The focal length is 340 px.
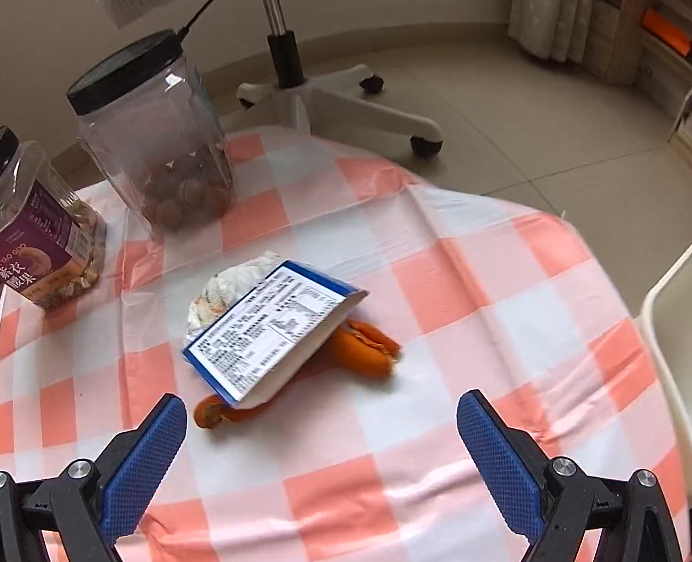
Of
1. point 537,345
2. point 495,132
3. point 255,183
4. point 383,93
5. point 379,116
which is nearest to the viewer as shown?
point 537,345

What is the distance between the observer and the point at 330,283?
198mm

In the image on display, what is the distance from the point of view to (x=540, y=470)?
6.4cm

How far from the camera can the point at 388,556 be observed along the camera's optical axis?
0.143m

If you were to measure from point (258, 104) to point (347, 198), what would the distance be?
0.469 m

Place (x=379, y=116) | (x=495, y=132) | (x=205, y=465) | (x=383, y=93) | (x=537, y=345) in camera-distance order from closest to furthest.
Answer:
(x=205, y=465), (x=537, y=345), (x=379, y=116), (x=495, y=132), (x=383, y=93)

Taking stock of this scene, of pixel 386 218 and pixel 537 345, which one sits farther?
pixel 386 218

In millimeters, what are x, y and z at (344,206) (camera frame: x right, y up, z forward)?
(0, 59, 263)

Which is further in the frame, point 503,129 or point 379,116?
point 503,129

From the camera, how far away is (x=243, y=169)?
0.307 meters

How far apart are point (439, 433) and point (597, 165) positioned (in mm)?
855

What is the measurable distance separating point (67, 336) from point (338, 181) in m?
0.283

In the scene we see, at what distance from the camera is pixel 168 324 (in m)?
0.227

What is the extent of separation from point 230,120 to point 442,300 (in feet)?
2.823

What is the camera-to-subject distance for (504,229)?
0.794 feet

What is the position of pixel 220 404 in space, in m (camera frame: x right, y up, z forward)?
(-0.072, -0.072, 0.179)

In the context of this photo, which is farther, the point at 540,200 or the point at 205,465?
the point at 540,200

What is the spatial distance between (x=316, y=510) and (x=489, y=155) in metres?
0.739

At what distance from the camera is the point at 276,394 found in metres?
0.198

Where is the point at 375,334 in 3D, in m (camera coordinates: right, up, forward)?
(0.017, -0.031, 0.200)

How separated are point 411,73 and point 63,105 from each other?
1.096m

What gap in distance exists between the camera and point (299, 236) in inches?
10.06

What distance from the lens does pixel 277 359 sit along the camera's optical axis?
16.7cm
